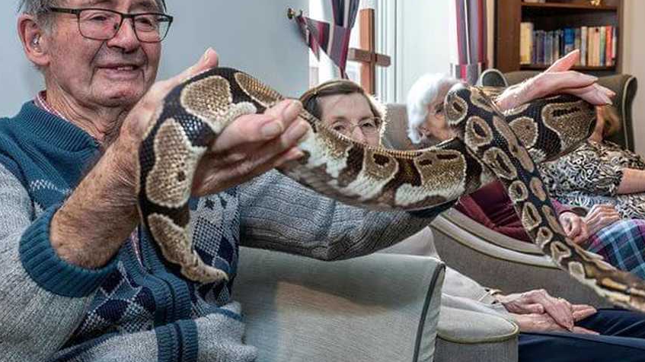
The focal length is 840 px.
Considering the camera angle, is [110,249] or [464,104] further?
[464,104]

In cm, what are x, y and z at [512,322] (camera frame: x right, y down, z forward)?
(39, 30, 175)

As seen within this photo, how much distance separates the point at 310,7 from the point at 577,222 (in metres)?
1.86

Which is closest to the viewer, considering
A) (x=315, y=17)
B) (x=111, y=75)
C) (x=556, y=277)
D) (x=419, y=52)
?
(x=111, y=75)

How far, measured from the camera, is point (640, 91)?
22.2 feet

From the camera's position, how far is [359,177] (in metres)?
1.24

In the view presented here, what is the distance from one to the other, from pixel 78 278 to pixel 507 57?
542cm

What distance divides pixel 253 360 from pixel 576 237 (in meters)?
1.58

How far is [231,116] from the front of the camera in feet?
3.35

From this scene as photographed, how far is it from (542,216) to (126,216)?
0.61 m

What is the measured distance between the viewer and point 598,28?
6467 mm

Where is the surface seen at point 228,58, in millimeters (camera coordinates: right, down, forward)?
(-345, -447, 3059)

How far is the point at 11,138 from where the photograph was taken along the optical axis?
4.85ft

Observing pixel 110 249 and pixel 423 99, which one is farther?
pixel 423 99

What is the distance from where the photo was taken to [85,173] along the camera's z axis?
1.27 metres

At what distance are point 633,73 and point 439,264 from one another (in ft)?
18.7

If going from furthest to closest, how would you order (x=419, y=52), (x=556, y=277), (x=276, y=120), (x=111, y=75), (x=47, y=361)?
1. (x=419, y=52)
2. (x=556, y=277)
3. (x=111, y=75)
4. (x=47, y=361)
5. (x=276, y=120)

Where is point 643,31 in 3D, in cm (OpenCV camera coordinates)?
(255, -119, 672)

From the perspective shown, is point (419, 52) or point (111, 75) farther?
point (419, 52)

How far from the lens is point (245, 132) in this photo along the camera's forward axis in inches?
39.0

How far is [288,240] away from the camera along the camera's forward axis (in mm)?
1713

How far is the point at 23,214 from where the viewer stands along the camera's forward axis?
1.29 metres

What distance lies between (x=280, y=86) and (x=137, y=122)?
255cm
